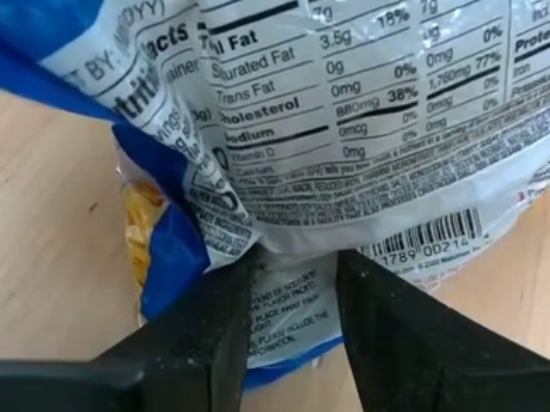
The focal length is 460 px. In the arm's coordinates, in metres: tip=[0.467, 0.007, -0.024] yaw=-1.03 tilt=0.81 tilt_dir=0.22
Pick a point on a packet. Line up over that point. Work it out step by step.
Packet: pixel (352, 82)
Going straight down, the gripper lands at: (291, 266)
Gap right in the picture ≈ -0.009 m, after correcting for the viewing angle (in raw pixels, the point is right of the landing spot)
Gap up in the picture ≈ 0.018 m
Picture right, in the arm's axes = (cos(yaw), sin(yaw)) = (cos(-1.03), sin(-1.03)) = (0.515, -0.857)
Picture up, in the arm's axes = (-sin(yaw), cos(yaw)) = (0.857, 0.515)
Move = gap right · picture right + gap up · picture up = -0.009 · (0.515, -0.857) + 0.018 · (0.857, 0.515) = (0.011, 0.017) m
Goal = tip + move = (0.467, 0.007) + (0.011, 0.017) = (0.478, 0.024) m
Distance to move = √(0.011² + 0.017²) = 0.02025 m
Already lined up (within 0.02 m)? 0.02025 ≥ 0.02, so no
